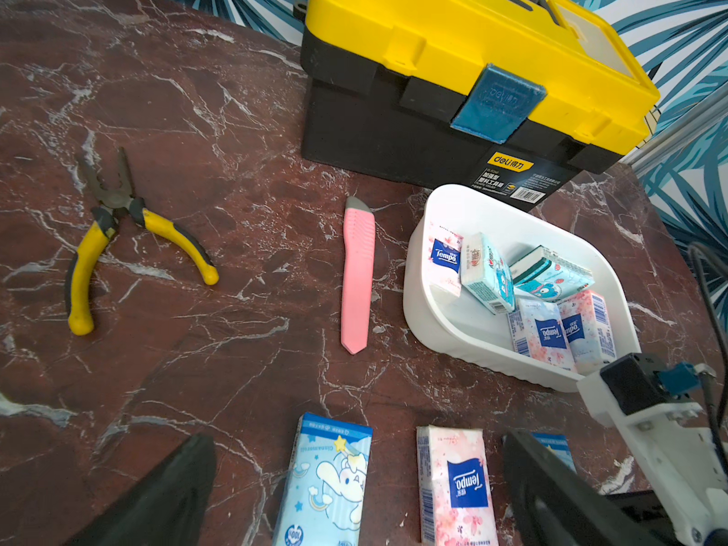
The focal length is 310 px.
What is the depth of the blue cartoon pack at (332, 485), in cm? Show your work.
Real size ≈ 5.2 cm
Opposite edges: (286, 478), (364, 490)
Size in the image = √((364 - 286)² + (490 - 478)²) = 79 px
Depth = focal length × real size / size in the image = 310 × 5.2 / 79 = 20.4 cm
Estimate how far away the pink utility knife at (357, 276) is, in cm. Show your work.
Real size ≈ 15.3 cm
Opposite edges: (355, 353), (360, 200)
Size in the image = √((360 - 355)² + (353 - 200)²) = 153 px
Depth = focal length × real size / size in the image = 310 × 15.3 / 153 = 31.0 cm
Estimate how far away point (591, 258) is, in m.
0.35
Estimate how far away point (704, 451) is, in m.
0.17
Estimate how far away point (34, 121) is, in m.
0.27
